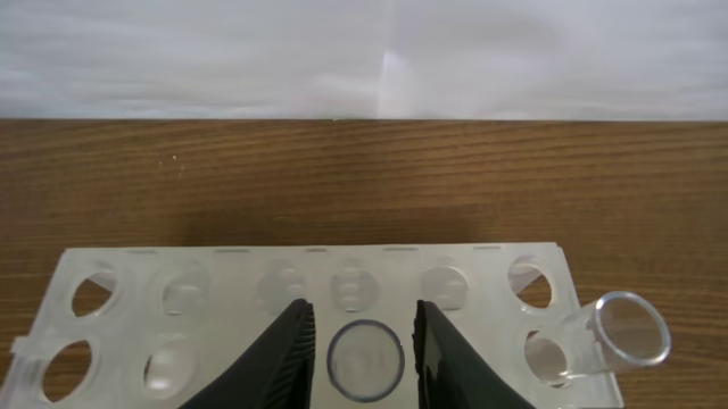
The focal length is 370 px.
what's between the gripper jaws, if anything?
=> a clear tube with a round rim
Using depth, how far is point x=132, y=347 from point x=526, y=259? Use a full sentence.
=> The direct distance between point x=132, y=347 and point x=526, y=259 works out to 0.140 m.
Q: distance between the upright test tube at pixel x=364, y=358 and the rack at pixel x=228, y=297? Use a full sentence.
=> The estimated distance from the rack at pixel x=228, y=297 to the upright test tube at pixel x=364, y=358 is 0.051 m.
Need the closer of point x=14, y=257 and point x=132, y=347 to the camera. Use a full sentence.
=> Out of point x=14, y=257 and point x=132, y=347, closest to the camera is point x=132, y=347.
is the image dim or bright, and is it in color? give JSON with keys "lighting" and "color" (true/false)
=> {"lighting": "dim", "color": true}
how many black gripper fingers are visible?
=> two
